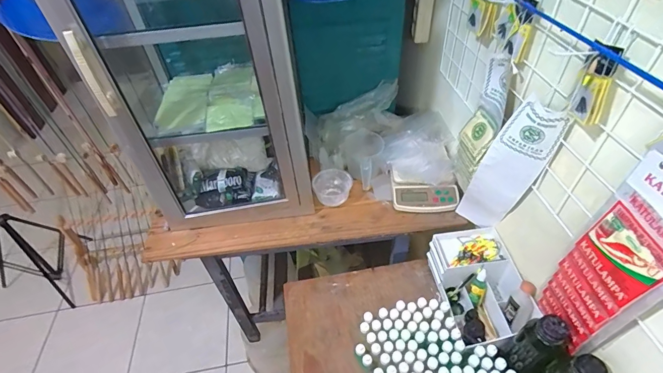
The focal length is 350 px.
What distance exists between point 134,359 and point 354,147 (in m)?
1.324

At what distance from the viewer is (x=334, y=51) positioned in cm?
93.2

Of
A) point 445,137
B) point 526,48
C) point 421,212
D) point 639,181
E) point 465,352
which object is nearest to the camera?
point 639,181

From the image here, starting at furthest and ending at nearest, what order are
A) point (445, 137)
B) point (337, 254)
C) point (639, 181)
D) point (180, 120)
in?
point (337, 254)
point (445, 137)
point (180, 120)
point (639, 181)

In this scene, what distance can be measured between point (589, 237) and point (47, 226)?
2043 millimetres

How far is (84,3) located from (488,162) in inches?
37.10

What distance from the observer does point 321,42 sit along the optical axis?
2.897 feet

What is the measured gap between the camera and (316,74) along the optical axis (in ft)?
3.247

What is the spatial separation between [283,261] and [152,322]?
75.3 centimetres

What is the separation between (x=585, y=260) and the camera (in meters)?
0.495

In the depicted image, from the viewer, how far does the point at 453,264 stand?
75.6cm

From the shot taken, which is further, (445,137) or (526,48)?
(445,137)

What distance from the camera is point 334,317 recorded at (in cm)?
77.0

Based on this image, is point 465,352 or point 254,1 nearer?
point 254,1

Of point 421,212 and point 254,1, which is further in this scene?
point 421,212

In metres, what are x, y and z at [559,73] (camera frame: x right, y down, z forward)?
(0.347, -0.171, 0.537)

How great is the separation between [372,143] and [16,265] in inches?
72.74

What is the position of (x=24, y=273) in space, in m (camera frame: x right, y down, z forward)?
(-1.465, 0.415, 1.688)

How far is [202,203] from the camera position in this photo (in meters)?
0.834

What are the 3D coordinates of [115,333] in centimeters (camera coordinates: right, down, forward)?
(-94.5, 64.3, 154.9)

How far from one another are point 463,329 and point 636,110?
48.5 centimetres

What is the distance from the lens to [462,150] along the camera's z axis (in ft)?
2.533

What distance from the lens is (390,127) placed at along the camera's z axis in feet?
3.299
